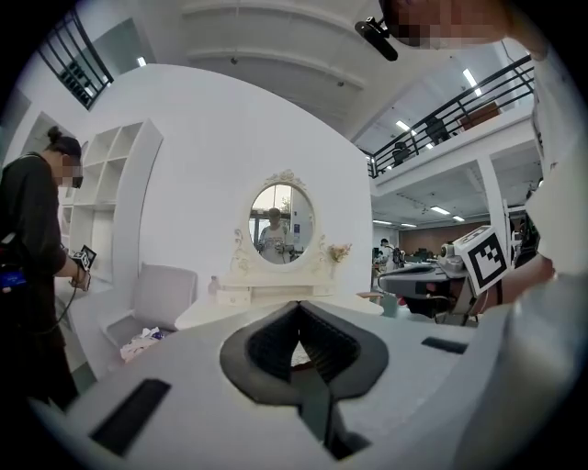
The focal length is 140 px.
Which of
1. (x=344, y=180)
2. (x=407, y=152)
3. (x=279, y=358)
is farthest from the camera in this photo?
(x=407, y=152)

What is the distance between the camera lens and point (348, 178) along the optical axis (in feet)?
3.744

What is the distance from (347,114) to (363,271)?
5.562 metres

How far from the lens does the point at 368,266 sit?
3.752 ft

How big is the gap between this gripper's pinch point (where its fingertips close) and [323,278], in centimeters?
94.2

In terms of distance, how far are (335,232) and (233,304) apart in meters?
0.837

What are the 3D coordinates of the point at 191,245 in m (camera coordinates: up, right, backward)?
(-0.077, -0.705, -0.818)

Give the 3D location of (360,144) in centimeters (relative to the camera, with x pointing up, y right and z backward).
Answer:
(338.8, 246.3, -441.4)

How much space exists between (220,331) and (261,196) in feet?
3.134

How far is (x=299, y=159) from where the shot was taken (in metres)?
1.018

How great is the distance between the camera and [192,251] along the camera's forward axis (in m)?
0.817

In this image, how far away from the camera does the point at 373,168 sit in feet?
11.188

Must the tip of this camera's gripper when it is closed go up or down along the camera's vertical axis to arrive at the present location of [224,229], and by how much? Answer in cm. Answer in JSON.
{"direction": "up", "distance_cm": 8.3}

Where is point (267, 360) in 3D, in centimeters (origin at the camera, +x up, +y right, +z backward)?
(-7.6, -1.6, -6.5)

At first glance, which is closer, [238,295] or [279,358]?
[279,358]

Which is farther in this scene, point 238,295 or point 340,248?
point 340,248

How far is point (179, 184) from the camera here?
2.644ft

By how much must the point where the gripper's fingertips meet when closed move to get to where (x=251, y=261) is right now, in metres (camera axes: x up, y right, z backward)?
(-0.124, -0.295, -0.768)

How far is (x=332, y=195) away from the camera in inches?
41.92

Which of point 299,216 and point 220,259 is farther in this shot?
point 299,216

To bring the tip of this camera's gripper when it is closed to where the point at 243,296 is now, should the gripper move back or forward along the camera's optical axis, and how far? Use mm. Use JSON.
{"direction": "forward", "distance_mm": 550}

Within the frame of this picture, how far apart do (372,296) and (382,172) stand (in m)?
3.663

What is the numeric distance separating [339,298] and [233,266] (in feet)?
2.324

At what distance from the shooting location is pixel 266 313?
87 millimetres

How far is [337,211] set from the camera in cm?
106.9

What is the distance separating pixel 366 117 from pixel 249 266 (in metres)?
5.024

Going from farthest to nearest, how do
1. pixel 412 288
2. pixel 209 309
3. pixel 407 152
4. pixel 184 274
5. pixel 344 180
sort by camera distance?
pixel 407 152, pixel 344 180, pixel 184 274, pixel 209 309, pixel 412 288
